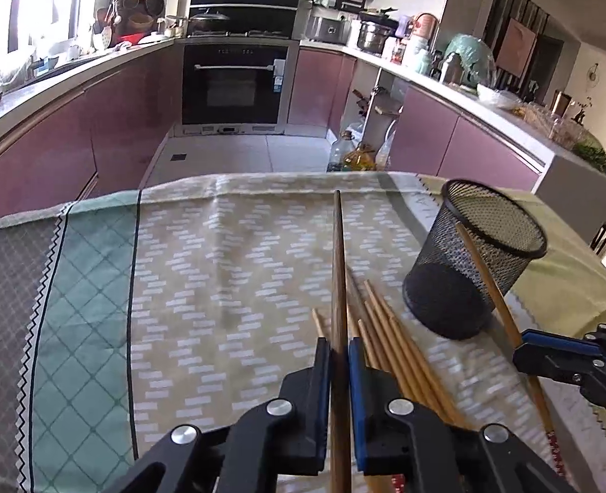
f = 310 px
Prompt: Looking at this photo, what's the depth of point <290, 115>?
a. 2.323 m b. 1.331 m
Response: a

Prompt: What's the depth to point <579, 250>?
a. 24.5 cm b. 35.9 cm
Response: b

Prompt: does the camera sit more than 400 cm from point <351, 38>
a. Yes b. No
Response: b

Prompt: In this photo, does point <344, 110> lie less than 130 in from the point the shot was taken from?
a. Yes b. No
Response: a

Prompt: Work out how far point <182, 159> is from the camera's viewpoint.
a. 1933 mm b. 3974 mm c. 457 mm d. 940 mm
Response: a

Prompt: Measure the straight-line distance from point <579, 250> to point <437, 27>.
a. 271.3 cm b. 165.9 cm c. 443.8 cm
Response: b

